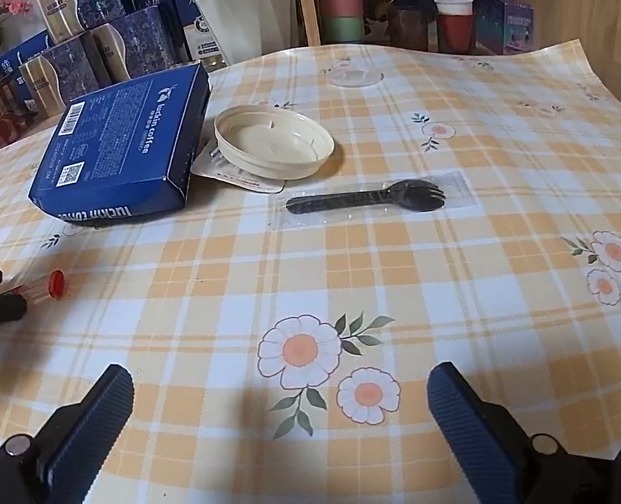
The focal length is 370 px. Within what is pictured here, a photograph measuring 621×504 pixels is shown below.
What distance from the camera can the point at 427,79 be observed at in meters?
0.395

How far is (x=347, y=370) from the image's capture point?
0.158m

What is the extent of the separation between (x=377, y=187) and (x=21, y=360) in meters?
0.266

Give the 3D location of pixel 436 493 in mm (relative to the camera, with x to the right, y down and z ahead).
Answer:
(50, 91, 113)

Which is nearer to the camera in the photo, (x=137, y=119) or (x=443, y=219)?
(x=443, y=219)

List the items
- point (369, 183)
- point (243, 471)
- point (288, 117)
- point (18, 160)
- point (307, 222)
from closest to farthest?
point (243, 471) → point (307, 222) → point (369, 183) → point (288, 117) → point (18, 160)

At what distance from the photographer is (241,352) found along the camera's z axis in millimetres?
169

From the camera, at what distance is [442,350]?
0.158 meters

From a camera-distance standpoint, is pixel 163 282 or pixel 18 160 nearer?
pixel 163 282

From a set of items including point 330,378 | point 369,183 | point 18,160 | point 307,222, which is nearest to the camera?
point 330,378

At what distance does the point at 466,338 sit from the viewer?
16.0cm

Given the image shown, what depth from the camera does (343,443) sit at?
0.134m

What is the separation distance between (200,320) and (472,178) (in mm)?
207

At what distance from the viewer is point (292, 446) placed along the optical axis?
0.135 metres

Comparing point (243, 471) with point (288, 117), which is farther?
point (288, 117)

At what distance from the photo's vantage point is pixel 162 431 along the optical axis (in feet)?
0.466

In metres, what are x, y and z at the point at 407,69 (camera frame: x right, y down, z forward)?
(0.128, -0.234, 0.422)

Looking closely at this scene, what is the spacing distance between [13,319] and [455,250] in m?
0.292

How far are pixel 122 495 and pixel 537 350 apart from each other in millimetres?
201

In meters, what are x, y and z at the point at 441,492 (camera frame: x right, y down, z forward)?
(0.052, 0.091, 0.113)

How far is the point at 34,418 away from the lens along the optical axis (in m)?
0.145

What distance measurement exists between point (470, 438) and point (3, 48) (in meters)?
1.352

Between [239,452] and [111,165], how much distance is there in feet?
0.708
